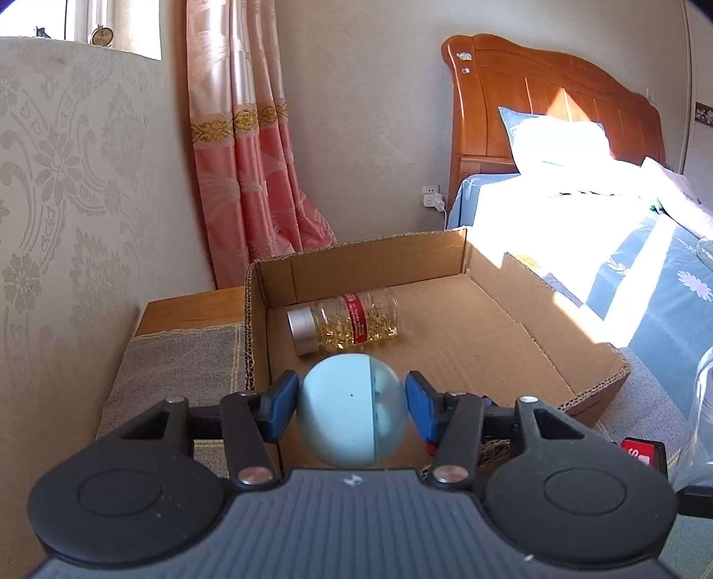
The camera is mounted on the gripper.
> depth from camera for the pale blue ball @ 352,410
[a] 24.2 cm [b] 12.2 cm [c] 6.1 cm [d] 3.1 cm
b
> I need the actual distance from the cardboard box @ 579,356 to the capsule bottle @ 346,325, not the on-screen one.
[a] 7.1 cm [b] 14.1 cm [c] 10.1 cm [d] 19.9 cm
d
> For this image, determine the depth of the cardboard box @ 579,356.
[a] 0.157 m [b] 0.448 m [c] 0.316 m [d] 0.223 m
d
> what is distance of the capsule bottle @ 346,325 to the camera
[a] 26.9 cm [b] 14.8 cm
a
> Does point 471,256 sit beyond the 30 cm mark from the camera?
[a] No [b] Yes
b
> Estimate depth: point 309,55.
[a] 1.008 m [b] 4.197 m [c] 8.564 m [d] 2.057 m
a
